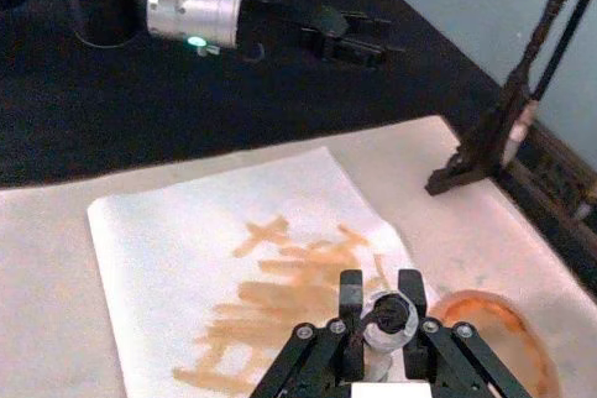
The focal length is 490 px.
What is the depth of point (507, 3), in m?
0.643
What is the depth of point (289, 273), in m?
0.387
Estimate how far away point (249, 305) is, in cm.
36.1
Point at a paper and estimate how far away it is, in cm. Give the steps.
Pixel: (216, 262)
Endpoints: (111, 321), (407, 254)
Apparent span = √((407 − 111)² + (321 − 254)²) = 303 px
Physical span ≈ 22.8 cm
Depth = focal length × physical span ÷ apparent span = 490 × 22.8 ÷ 303 = 36.9 cm
